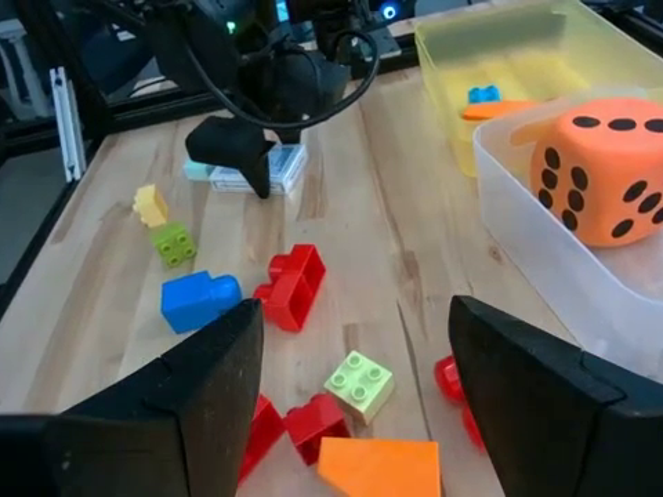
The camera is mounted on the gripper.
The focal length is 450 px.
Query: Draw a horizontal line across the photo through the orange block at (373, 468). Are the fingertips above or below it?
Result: above
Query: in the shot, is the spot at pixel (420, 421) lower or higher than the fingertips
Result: lower
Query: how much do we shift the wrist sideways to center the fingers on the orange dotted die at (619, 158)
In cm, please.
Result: 17.8 centimeters to the right
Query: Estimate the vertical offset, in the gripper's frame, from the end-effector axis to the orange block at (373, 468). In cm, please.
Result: 13.2 centimeters down
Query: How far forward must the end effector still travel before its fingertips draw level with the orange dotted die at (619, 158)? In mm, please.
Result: about 190 millimeters
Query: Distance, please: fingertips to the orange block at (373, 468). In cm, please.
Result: about 15.5 centimeters
